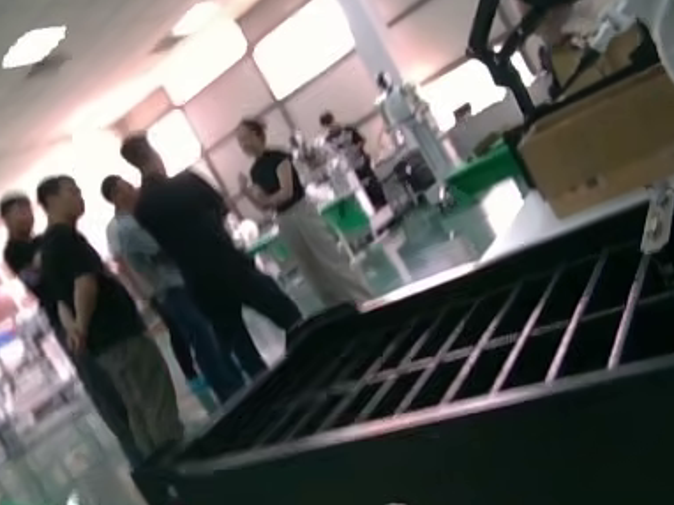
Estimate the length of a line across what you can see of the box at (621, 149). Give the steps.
Physical size ≈ 17.5 cm
Opposite edges: (597, 94), (638, 186)
Size in pixels = √((638 - 597)² + (186 - 94)²) = 101 px
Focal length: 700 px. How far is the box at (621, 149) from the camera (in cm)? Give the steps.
Depth = focal length × physical size / size in pixels = 700 × 17.5 / 101 = 121.3 cm
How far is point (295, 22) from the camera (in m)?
7.518
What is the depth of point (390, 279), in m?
4.893
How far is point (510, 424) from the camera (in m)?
0.369
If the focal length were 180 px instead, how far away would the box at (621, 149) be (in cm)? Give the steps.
Depth = focal length × physical size / size in pixels = 180 × 17.5 / 101 = 31.2 cm
